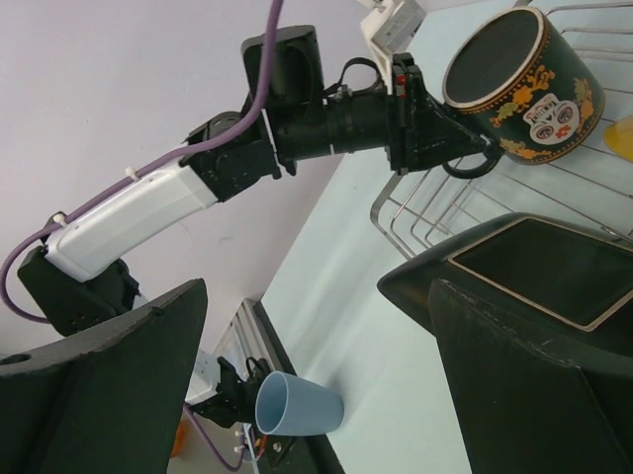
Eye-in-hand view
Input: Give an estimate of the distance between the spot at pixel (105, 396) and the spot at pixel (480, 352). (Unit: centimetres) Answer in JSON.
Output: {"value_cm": 9.1}
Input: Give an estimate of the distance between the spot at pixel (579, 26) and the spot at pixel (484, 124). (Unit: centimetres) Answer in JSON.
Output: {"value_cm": 23.9}
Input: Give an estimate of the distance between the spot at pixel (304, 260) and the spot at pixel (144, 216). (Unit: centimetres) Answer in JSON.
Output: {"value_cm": 43.2}
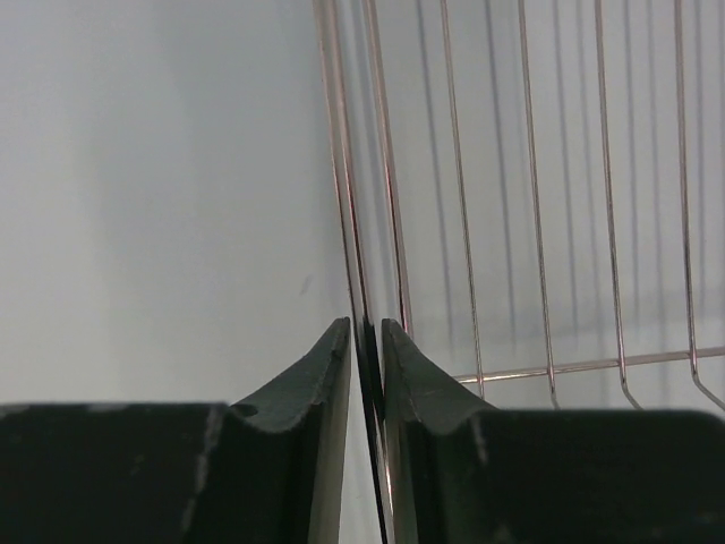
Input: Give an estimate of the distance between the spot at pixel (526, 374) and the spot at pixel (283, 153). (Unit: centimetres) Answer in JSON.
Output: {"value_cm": 16.6}
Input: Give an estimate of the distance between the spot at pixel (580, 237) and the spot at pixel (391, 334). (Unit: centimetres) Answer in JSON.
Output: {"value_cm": 14.2}
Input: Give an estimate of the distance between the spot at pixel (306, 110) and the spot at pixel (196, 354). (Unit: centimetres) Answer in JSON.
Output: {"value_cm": 13.2}
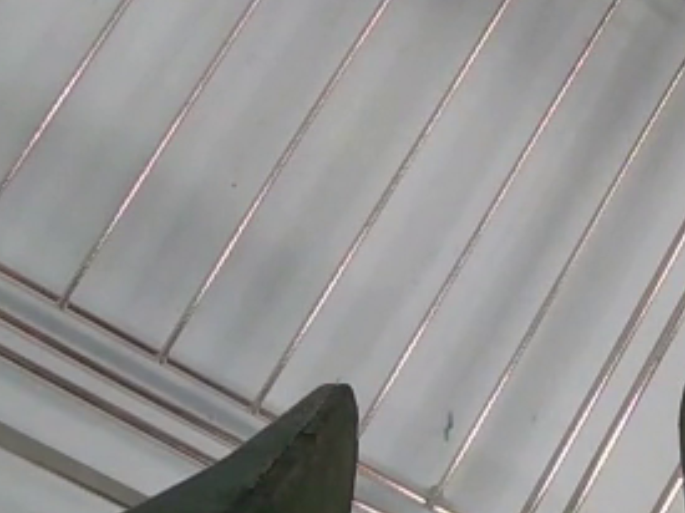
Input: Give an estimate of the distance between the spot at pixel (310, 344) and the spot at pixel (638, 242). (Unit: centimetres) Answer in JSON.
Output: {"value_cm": 11.6}
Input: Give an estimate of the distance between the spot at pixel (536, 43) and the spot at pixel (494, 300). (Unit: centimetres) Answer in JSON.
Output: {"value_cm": 8.7}
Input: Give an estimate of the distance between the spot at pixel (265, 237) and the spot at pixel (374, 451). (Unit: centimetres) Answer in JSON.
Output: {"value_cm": 7.7}
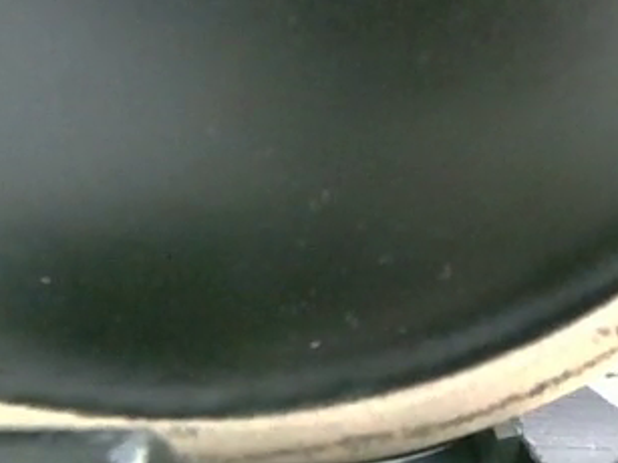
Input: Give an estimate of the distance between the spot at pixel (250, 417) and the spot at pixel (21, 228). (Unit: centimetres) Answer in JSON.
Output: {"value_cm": 2.8}
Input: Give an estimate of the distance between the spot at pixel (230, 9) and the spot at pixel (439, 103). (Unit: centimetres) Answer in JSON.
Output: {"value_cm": 2.0}
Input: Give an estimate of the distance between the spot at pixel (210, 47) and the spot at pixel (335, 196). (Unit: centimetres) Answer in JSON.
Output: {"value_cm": 1.7}
